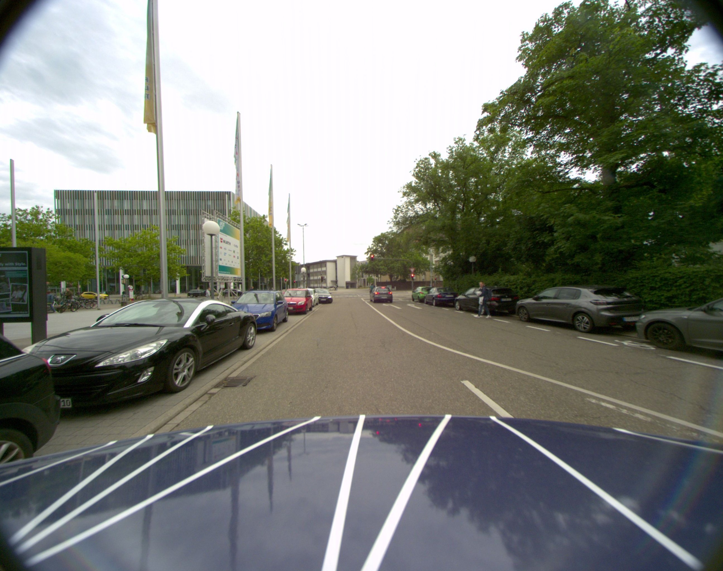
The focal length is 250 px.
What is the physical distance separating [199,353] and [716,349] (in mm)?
9641

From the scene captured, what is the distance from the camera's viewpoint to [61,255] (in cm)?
2175

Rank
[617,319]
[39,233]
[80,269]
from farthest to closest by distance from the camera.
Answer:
1. [39,233]
2. [80,269]
3. [617,319]

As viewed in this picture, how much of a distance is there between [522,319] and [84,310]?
110ft

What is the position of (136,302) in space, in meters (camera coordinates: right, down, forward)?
(-26.86, 1.72, 30.16)

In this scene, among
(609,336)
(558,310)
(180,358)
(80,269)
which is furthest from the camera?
(80,269)

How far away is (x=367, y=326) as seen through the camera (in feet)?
34.5

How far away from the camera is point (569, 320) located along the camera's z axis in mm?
8295

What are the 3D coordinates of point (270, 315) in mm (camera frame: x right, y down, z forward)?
(-3169, 931, 8701)

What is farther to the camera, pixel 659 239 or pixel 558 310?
pixel 659 239

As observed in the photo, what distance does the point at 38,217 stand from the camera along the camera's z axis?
32813mm

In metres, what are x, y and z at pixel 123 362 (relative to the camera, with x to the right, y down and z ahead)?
(-3.02, 0.93, 3.20)

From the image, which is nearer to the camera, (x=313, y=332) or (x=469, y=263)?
(x=313, y=332)

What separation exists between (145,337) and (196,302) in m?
31.3

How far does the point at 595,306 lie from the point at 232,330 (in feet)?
32.5

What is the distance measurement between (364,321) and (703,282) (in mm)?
10853

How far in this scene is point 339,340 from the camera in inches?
315

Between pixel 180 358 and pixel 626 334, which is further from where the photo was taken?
pixel 626 334

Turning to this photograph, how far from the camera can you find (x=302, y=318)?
13779mm

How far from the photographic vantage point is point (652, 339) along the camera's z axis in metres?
5.91

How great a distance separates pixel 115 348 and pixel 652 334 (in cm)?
1045

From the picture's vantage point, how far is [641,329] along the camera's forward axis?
6.11 meters

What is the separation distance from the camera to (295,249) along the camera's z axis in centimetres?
3459
